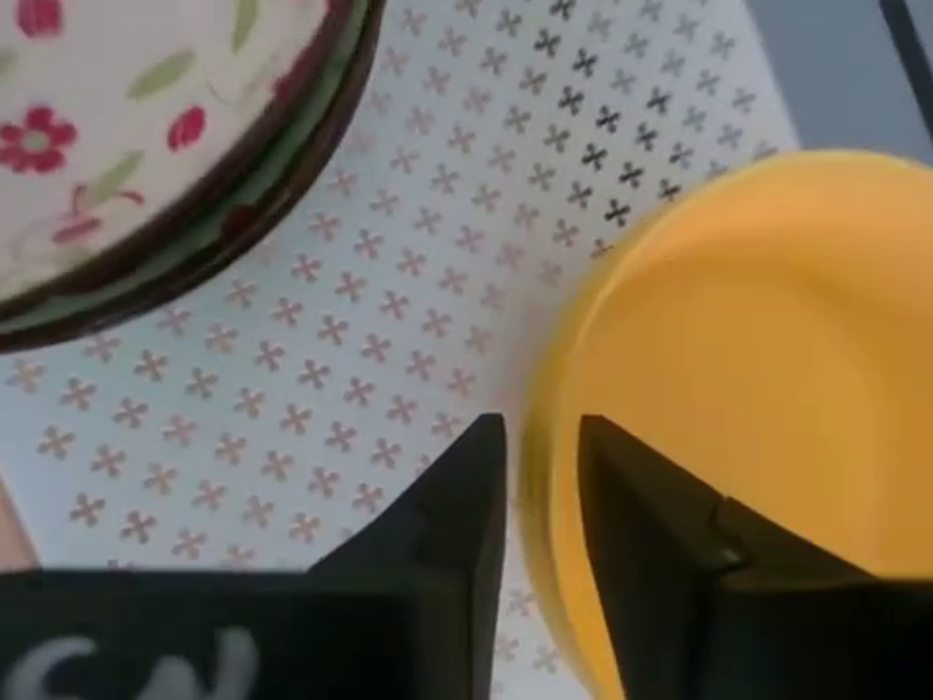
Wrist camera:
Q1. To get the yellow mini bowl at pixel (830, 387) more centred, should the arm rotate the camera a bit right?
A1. yes

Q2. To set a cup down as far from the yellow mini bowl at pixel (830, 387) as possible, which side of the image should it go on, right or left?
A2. left

